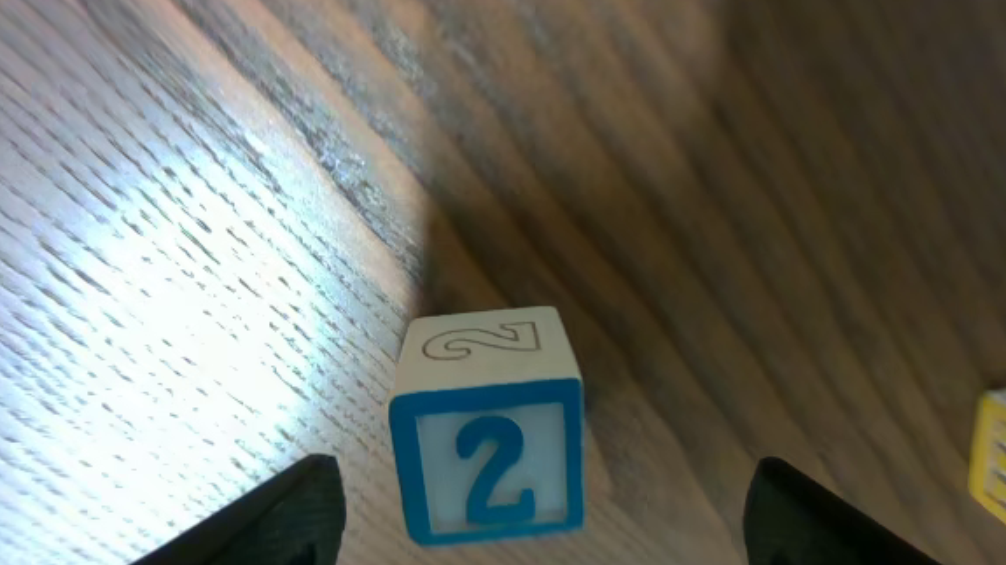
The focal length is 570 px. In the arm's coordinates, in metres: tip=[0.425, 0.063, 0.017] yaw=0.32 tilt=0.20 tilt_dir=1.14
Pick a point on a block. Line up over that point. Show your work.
Block: pixel (487, 399)
Going straight down, the gripper lands at: (535, 487)
Error right in the picture ≈ -0.007 m
Error up in the picture ≈ 0.019 m
Picture right, in the arm's axes = (cos(yaw), sin(yaw)) = (cos(0.32), sin(0.32)) = (0.949, 0.315)
Picture up, in the arm's axes = (-sin(yaw), cos(yaw)) = (-0.315, 0.949)
Move = error right × picture right + error up × picture up = -0.007 × (0.949, 0.315) + 0.019 × (-0.315, 0.949) = (-0.013, 0.016) m
Target = tip + move = (0.425, 0.063) + (-0.013, 0.016) = (0.412, 0.079) m
Distance to move = √((-0.013)² + 0.016²) = 0.021 m
Already lined up (within 0.02 m)? 0.021 ≥ 0.02, so no
